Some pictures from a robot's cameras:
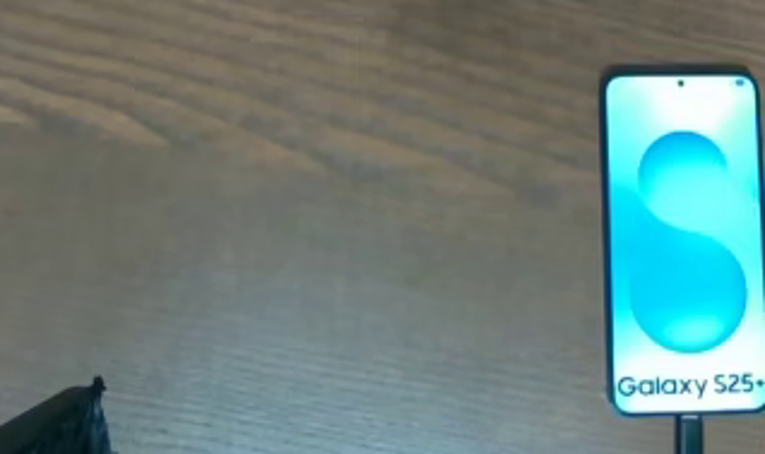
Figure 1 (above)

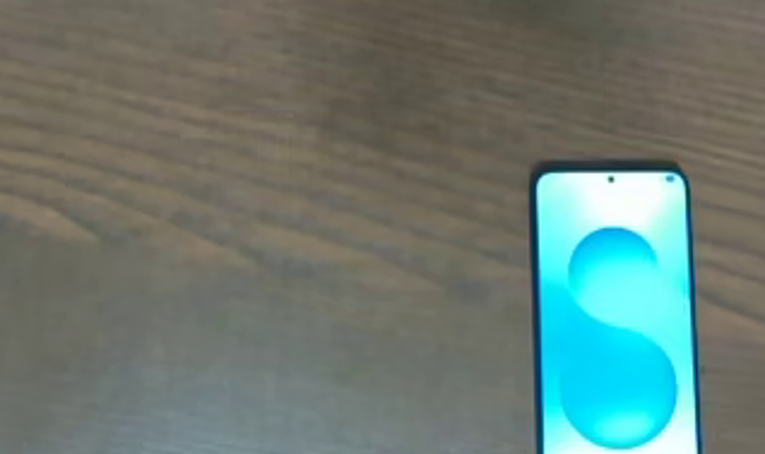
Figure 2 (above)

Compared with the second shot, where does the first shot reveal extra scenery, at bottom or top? bottom
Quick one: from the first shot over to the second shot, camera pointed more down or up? up
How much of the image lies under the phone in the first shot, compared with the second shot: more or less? more
